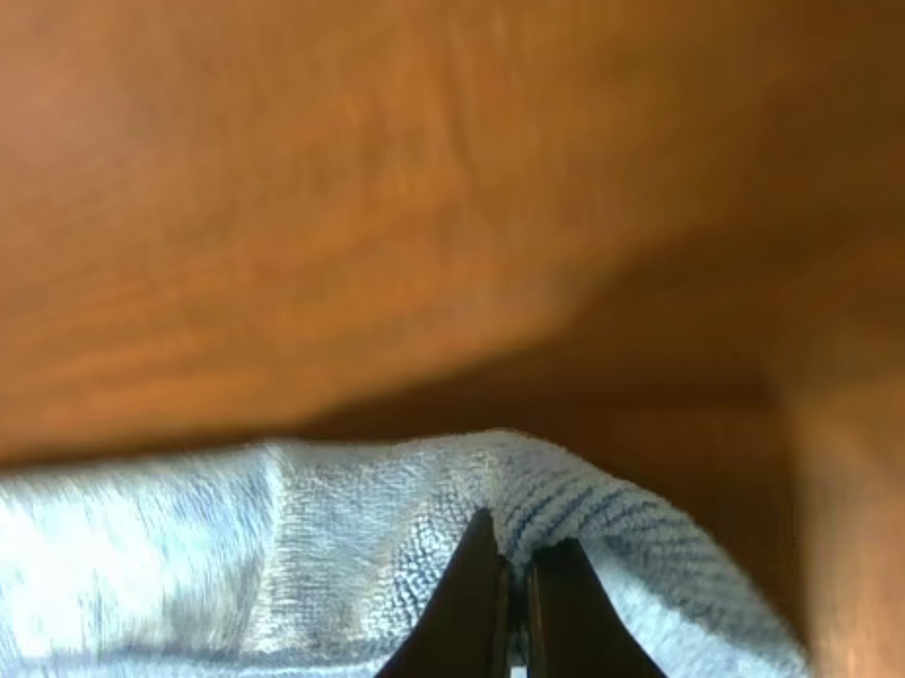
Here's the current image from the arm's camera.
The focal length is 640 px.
To center the gripper on the cloth located at (243, 561), go left or right? -> For alignment with the cloth located at (243, 561), the direction of travel is left.
Would the cloth located at (243, 561) remain out ahead of the end effector after it moves 5 in forward? -> No
To center the gripper's aim on the cloth located at (243, 561), which vertical direction in the camera picture? -> To aim directly at the cloth located at (243, 561), the end effector must shift, in its own camera frame, down.
